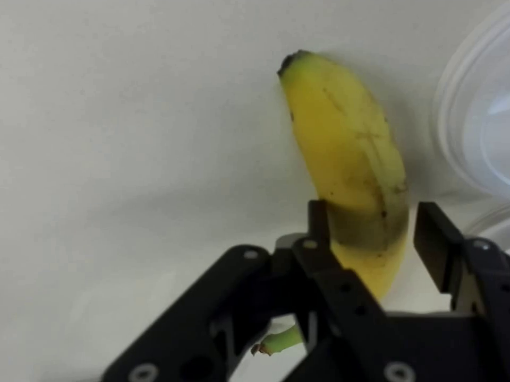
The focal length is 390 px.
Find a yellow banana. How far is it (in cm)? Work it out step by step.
Location: (348, 143)
Opposite edges: (313, 183), (400, 155)
Size in pixels = sqrt((400 - 313)**2 + (183 - 155)**2) = 91 px
Actual size ~ 3.7 cm
Depth = focal length * actual size / size in pixels = 390 * 3.7 / 91 = 15.9 cm
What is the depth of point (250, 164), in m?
0.18
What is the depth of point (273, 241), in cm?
21.4
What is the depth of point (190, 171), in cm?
19.1
